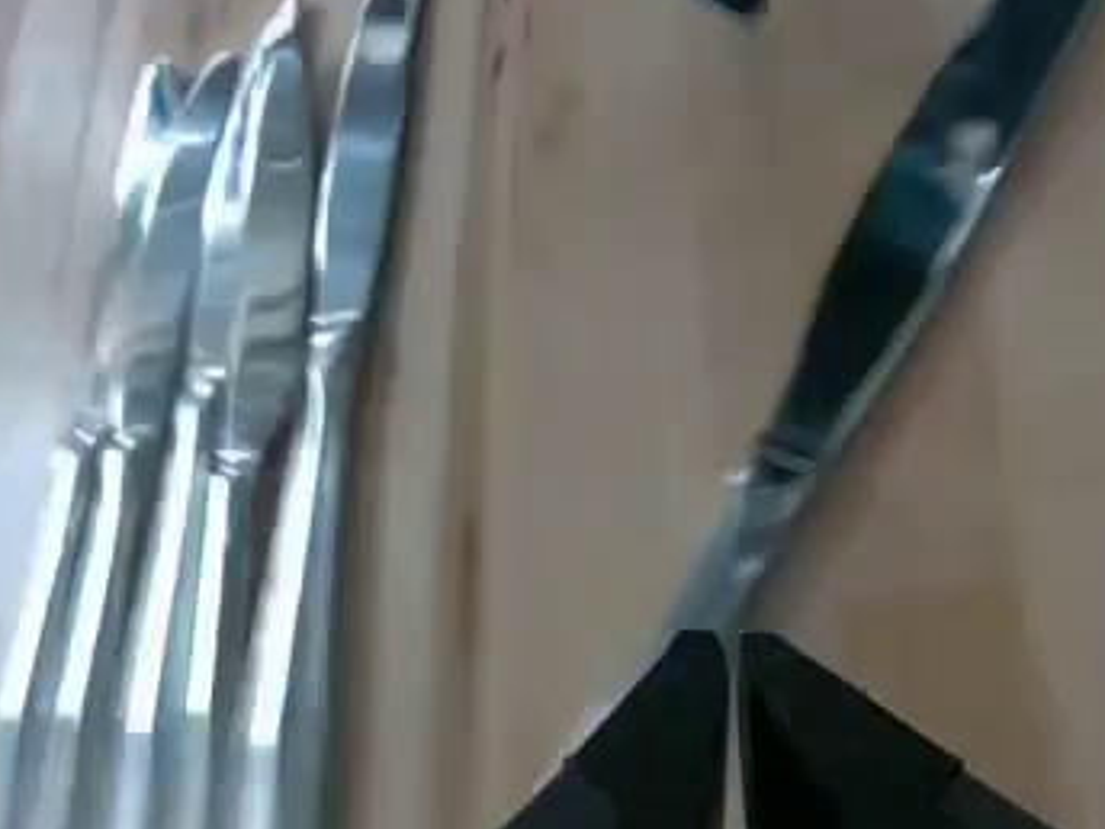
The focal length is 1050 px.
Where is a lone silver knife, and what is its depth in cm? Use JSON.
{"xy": [897, 216], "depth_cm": 17.2}
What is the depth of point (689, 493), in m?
0.174
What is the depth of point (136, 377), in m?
0.242
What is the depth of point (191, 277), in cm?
24.6
